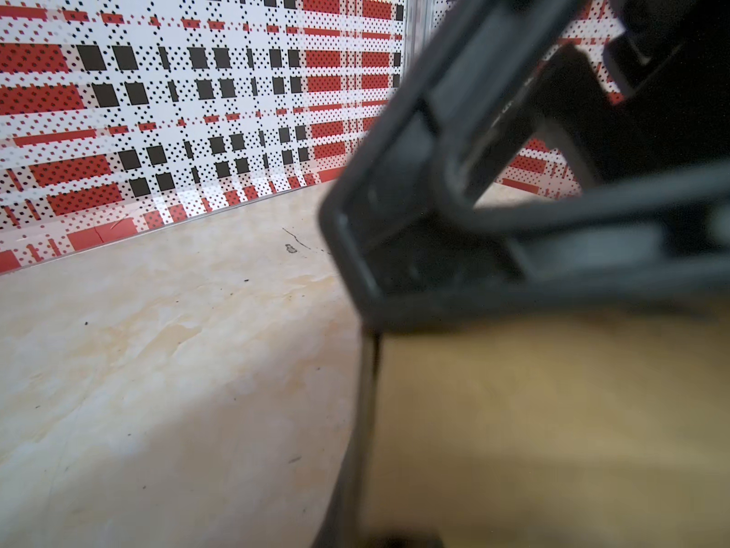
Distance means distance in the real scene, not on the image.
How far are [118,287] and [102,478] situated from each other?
0.591 feet

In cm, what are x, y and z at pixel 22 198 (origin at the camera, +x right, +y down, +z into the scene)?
(-37.1, -7.7, 34.8)

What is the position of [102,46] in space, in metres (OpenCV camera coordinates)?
(-0.282, -0.229, 0.340)

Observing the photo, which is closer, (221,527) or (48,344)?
(221,527)

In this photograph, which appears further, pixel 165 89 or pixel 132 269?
pixel 165 89

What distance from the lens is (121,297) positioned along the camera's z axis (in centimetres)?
28.2

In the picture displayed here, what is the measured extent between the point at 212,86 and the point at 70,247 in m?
0.258

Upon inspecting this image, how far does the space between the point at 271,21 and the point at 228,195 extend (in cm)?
23.8

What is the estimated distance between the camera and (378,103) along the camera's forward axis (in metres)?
0.611

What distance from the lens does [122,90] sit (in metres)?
0.365

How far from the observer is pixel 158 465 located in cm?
17.0

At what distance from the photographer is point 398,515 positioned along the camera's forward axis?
53mm

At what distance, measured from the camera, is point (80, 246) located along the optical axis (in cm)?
39.2

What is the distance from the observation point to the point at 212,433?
0.183 m

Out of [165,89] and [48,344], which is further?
[165,89]

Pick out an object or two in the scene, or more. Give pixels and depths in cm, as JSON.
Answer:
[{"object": "wall", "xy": [232, 101], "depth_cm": 44.8}]

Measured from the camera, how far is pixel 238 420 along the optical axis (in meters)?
0.189

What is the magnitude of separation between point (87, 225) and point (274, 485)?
40.9 cm
